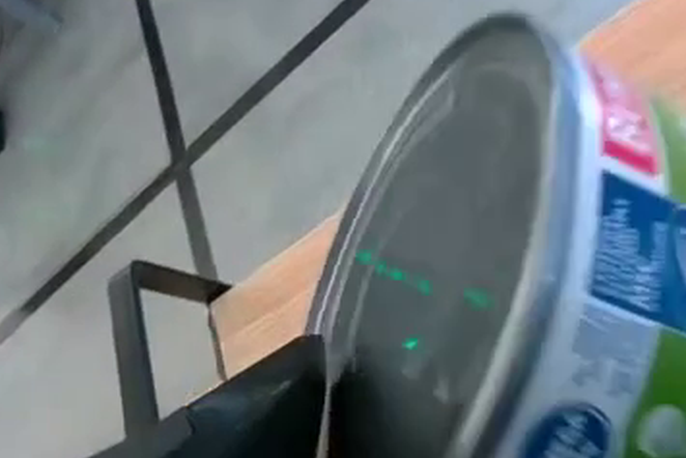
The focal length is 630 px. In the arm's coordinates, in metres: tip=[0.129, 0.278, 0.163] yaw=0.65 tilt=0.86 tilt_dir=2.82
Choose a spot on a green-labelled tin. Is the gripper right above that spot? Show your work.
Green-labelled tin: pixel (559, 314)
Spot straight below the gripper: (465, 372)
Gap right in the image ≈ 0.030 m
Gap up in the image ≈ -0.002 m
Image right, in the arm's axes = (cos(yaw), sin(yaw)) = (cos(0.65), sin(0.65)) = (0.796, 0.605)
Image up, in the arm's axes = (-sin(yaw), cos(yaw)) = (-0.605, 0.796)
Move = gap right * image right + gap up * image up = 0.030 * (0.796, 0.605) + (-0.002) * (-0.605, 0.796) = (0.025, 0.017) m
Goal = tip + move = (0.129, 0.278) + (0.025, 0.017) = (0.154, 0.295) m
Length of the move = sqrt(0.025^2 + 0.017^2) = 0.030 m
Lined up (within 0.02 m)? 0.030 >= 0.02, so no
